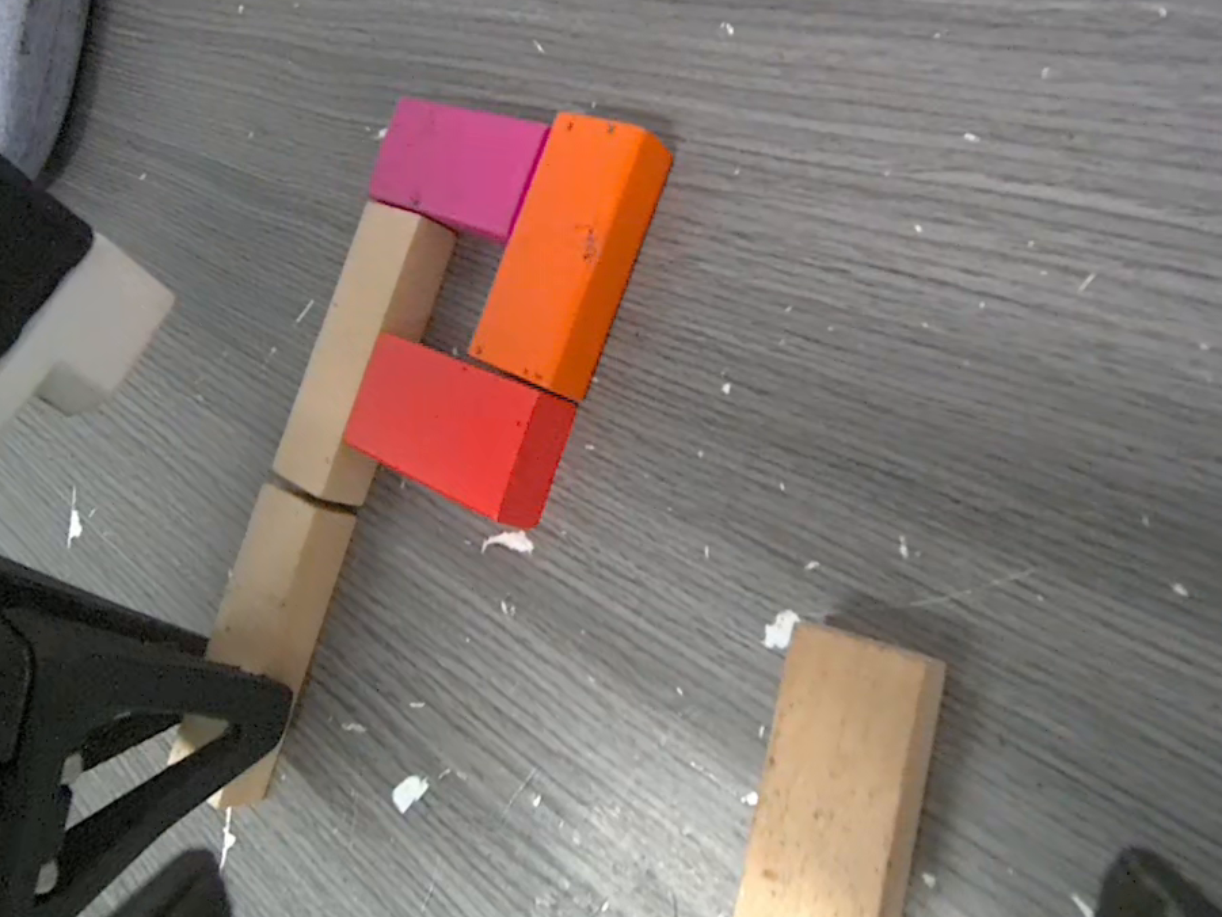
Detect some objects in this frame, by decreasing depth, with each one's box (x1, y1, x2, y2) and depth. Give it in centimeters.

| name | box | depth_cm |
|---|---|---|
| magenta wooden block | [369, 99, 549, 243] | 23.5 |
| orange wooden block | [468, 114, 671, 400] | 21.0 |
| red wooden block | [346, 334, 576, 528] | 20.9 |

